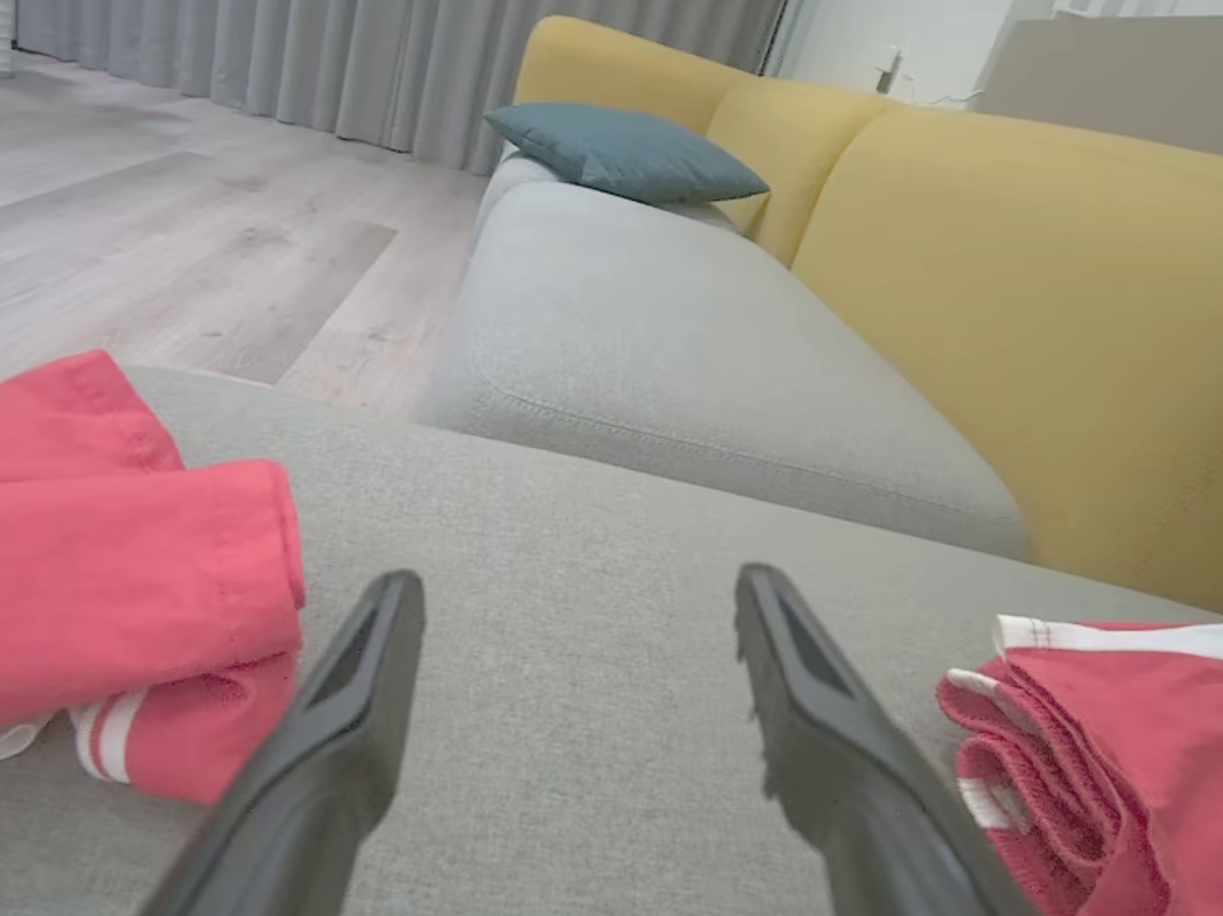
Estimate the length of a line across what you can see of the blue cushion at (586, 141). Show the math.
Physical span ≈ 64.0 cm
Edges: (486, 113), (765, 192)
Span in pixels = √((765 − 486)² + (192 − 113)²) = 290 px
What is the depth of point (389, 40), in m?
3.24
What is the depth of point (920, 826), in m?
0.07
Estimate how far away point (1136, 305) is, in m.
0.73
